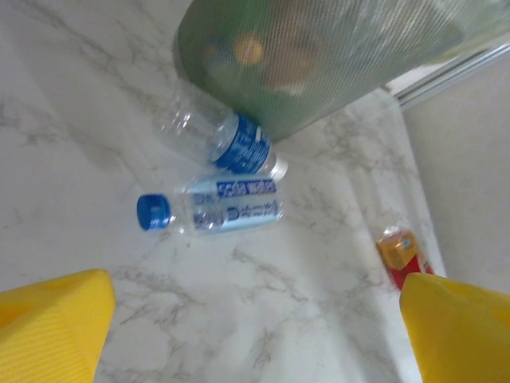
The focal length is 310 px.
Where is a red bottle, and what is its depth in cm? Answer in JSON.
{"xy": [402, 254], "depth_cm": 49.7}
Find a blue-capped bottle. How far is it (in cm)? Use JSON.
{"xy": [210, 212], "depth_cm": 29.0}
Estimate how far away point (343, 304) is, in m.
0.43
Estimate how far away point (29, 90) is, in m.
0.27
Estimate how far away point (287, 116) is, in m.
0.37
